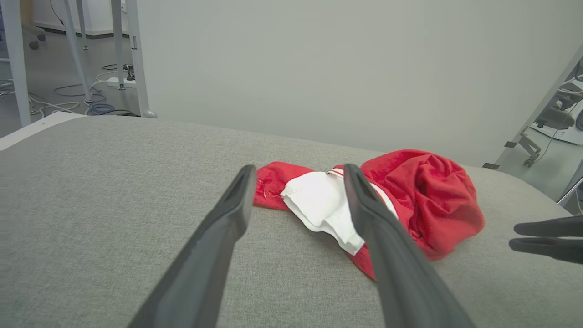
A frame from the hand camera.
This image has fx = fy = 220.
[INFO] range the surface at 414,15 to the surface at 421,236: 54.1 cm
[INFO] the surface at 421,236 distance from lens: 23.8 cm
[INFO] farthest of the surface at 371,84 and the surface at 354,274: the surface at 371,84
[INFO] lens-to-surface at 488,62 distance: 57.7 cm
[INFO] the surface at 56,262 range from camera: 17.7 cm
[INFO] the surface at 457,48 distance to camera: 56.3 cm
[INFO] the surface at 414,15 depth estimate: 52.6 cm
[INFO] true distance the surface at 371,84 to the surface at 56,262: 68.0 cm
